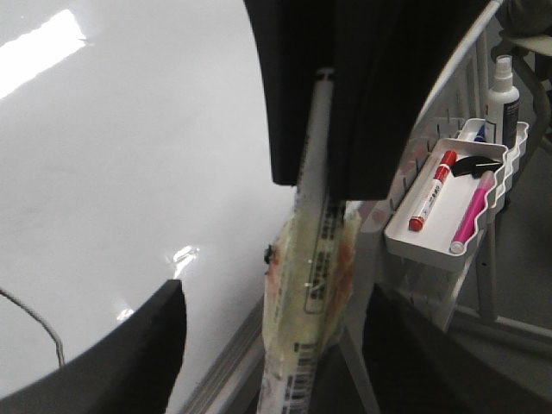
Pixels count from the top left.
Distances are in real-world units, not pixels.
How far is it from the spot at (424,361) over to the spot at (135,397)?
0.05 m
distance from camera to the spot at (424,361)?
That's 0.08 m.
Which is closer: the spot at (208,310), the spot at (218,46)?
The closer one is the spot at (208,310).
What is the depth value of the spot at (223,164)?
0.28 m, roughly.
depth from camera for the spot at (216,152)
The camera is 0.28 m from the spot at (216,152).
